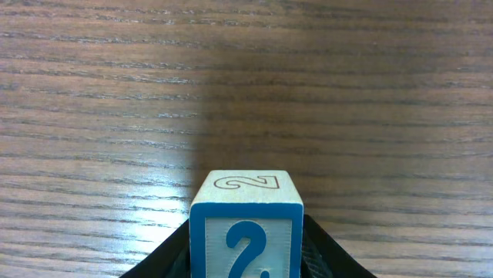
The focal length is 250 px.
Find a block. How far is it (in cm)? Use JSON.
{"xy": [247, 204], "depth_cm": 6.9}
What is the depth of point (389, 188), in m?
0.095
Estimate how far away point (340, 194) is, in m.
0.096
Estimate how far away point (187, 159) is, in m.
0.095
